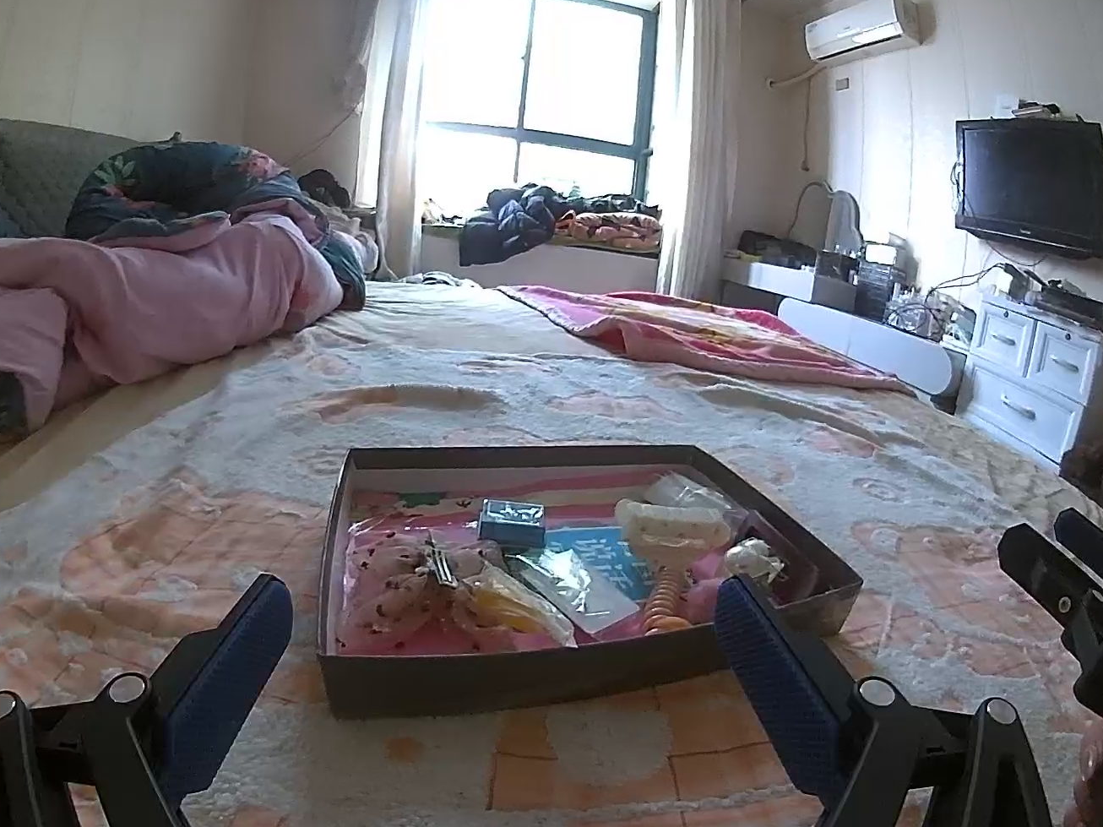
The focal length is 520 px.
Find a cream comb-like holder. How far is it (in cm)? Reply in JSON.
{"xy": [667, 540], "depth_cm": 31.1}
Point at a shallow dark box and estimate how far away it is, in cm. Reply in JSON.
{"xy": [362, 688], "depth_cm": 19.1}
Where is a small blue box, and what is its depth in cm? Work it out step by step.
Location: (512, 525)
Edges: (479, 522), (544, 528)
Apparent size = sqrt((544 - 479)^2 + (528 - 522)^2) = 65 px
True size: about 4.1 cm
Distance = focal length * true size / apparent size = 520 * 4.1 / 65 = 32.8 cm
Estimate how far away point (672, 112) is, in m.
2.612
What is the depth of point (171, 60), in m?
1.466
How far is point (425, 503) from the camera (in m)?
0.387
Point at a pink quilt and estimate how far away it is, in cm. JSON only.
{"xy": [643, 326], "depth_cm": 88.8}
